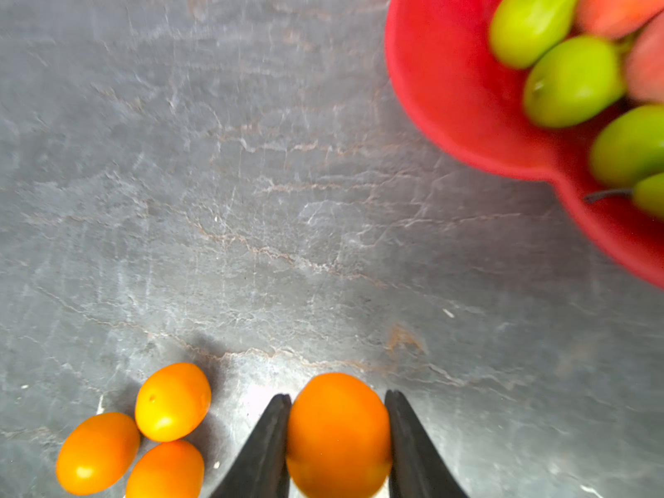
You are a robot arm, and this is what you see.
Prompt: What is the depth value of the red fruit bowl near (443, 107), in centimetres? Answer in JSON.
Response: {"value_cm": 10.4}

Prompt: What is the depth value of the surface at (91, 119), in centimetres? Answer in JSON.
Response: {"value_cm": 19.4}

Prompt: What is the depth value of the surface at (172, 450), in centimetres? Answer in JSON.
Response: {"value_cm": 13.8}

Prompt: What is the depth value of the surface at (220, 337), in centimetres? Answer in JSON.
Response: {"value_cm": 15.9}

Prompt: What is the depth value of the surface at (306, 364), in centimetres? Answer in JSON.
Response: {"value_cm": 14.7}

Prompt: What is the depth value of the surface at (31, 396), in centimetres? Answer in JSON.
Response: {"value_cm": 18.2}

